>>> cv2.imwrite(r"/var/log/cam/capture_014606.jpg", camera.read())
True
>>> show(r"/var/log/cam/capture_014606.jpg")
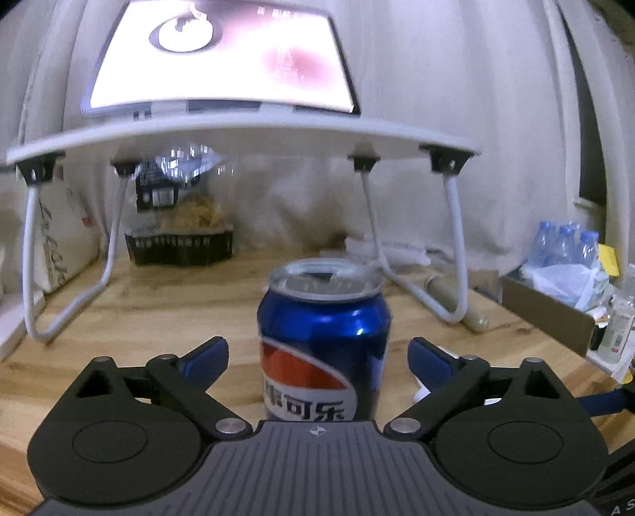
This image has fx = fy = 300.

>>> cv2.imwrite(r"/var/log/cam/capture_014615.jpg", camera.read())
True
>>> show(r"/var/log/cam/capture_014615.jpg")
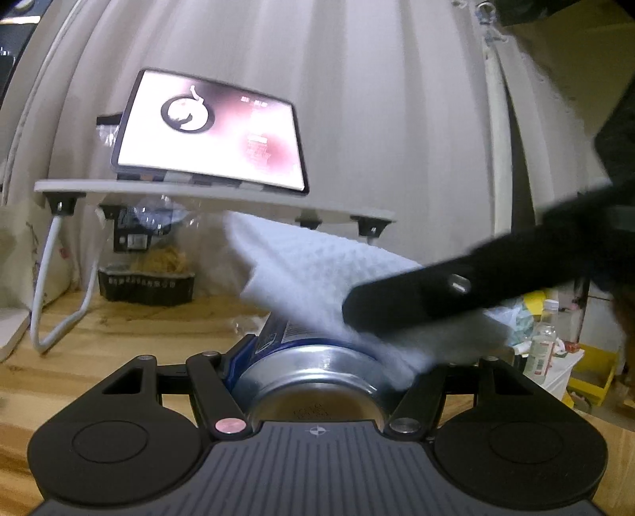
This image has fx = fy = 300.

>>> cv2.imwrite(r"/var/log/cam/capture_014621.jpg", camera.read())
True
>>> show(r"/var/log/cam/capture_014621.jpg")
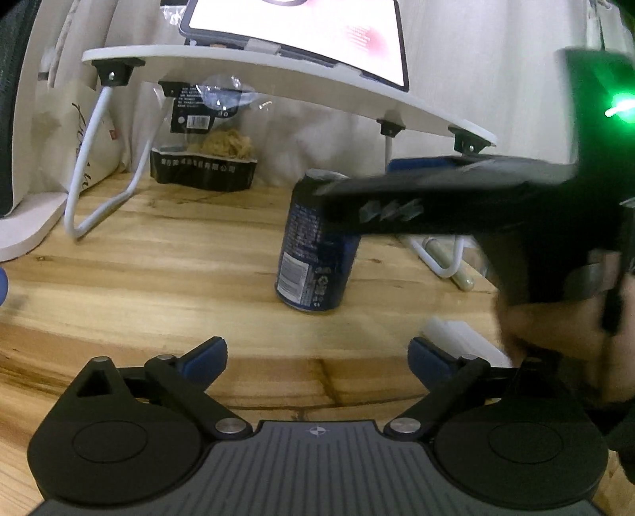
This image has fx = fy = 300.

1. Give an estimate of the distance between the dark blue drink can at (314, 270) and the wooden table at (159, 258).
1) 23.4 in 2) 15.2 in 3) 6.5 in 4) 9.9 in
3) 6.5 in
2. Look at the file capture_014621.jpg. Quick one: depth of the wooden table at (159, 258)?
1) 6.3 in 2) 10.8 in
2) 10.8 in
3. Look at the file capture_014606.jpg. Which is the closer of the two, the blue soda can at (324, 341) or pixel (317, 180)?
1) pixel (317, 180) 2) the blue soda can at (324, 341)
2) the blue soda can at (324, 341)
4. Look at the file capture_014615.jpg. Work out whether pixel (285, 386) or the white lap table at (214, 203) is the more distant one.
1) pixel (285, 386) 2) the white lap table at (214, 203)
2) the white lap table at (214, 203)
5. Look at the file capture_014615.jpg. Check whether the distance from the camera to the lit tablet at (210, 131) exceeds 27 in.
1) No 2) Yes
1) No
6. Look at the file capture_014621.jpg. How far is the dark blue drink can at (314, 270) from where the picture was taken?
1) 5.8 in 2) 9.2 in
2) 9.2 in
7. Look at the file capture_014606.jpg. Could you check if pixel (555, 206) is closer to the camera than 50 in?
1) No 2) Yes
2) Yes
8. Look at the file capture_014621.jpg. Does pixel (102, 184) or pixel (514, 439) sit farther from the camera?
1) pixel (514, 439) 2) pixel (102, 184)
2) pixel (102, 184)
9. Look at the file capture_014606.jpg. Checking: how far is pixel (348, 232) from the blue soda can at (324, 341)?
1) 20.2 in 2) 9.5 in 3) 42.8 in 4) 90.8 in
1) 20.2 in
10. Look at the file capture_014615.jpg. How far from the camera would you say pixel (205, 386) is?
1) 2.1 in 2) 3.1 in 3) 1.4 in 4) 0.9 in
2) 3.1 in
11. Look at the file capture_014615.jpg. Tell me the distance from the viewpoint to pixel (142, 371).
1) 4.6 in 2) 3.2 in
2) 3.2 in
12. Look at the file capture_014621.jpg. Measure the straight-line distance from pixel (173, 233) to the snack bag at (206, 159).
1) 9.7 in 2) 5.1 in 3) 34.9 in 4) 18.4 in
1) 9.7 in
